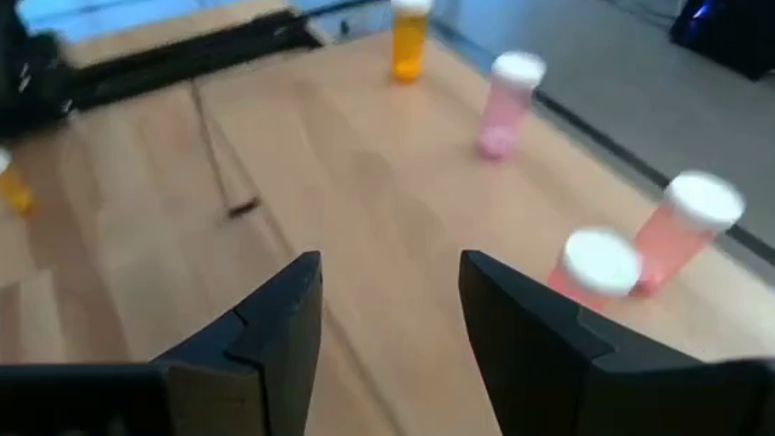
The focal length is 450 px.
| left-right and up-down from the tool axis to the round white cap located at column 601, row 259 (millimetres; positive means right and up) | +78, -24 |
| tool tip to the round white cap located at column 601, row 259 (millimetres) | 94 |
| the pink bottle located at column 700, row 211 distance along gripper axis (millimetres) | 68 |
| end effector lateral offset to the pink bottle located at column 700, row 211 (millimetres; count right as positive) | +127 |
